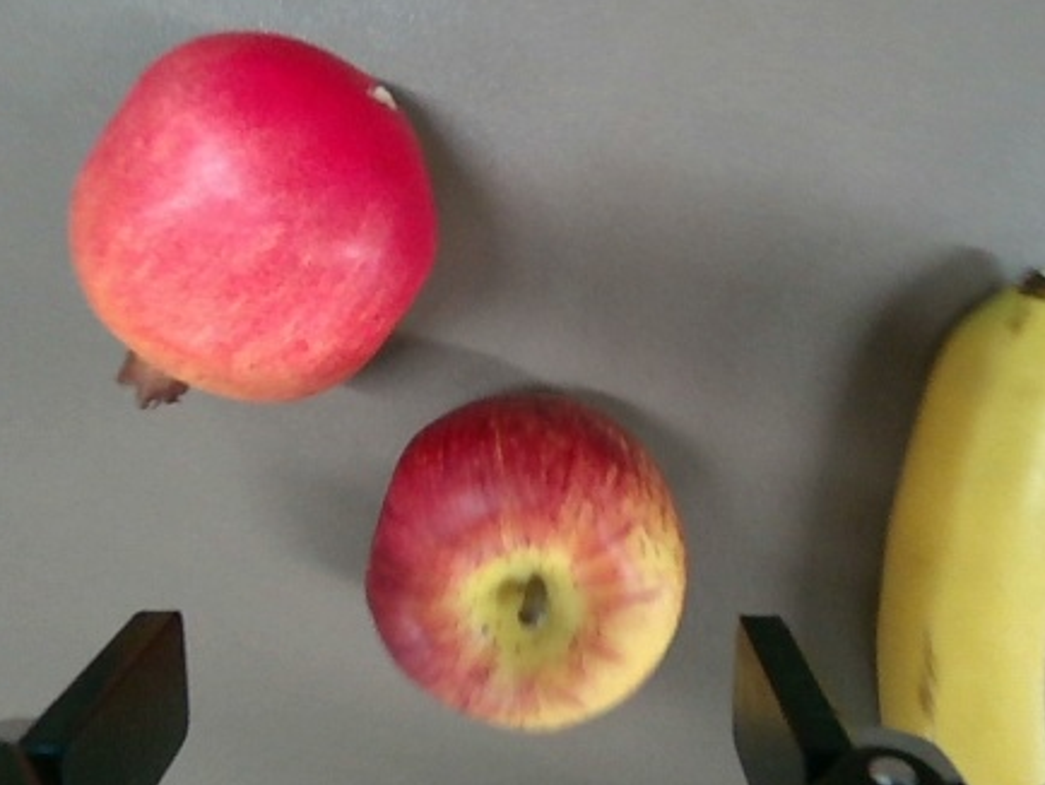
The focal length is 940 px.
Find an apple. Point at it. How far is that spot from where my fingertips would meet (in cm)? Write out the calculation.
Where the fingertips would meet: pixel (459, 666), depth ≈ 16.4 cm
Apple: pixel (526, 559), depth ≈ 19.5 cm
Forward = object depth - fingertip depth = 19.5 - 16.4 = 3.1 cm
Right of the fingertips ≈ 1.2 cm
Down from the fingertips ≈ -1.1 cm
Straight-line distance = √(forward² + right² + down²) = √(3.1² + 1.2² + (-1.1)²) = 3.5 cm
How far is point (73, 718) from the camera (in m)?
0.117
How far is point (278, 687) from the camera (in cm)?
27.2
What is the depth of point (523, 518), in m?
0.193
